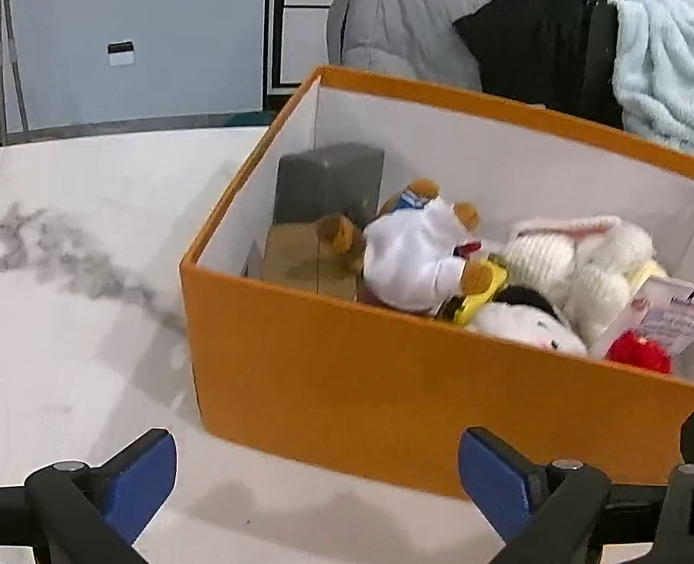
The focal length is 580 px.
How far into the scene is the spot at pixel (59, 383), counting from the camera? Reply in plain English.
11.8 in or so.
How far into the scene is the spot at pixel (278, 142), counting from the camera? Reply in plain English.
12.3 in or so.
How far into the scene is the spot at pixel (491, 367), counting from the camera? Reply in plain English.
8.1 in or so.
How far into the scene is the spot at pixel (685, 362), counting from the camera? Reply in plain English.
13.8 in or so.
